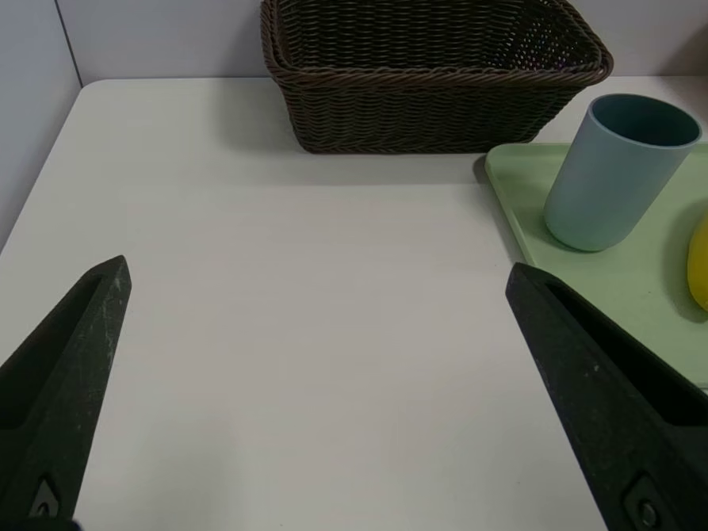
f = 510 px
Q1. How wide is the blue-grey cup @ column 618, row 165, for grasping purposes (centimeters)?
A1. 6.9 cm

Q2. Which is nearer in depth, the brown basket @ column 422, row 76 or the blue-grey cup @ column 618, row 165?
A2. the blue-grey cup

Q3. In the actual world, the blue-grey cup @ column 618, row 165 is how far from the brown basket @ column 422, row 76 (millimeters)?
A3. 158 mm

